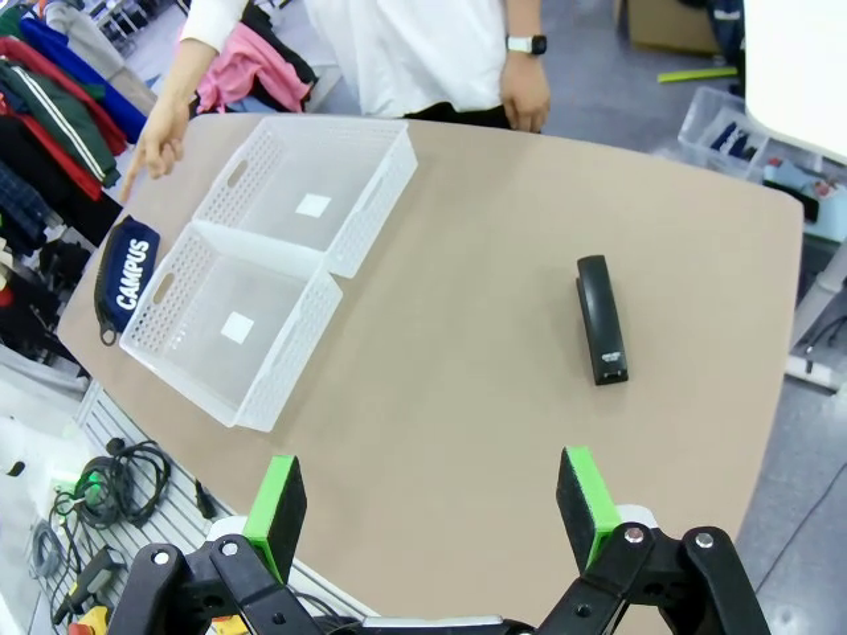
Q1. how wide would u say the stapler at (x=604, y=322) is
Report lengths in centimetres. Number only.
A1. 3.1

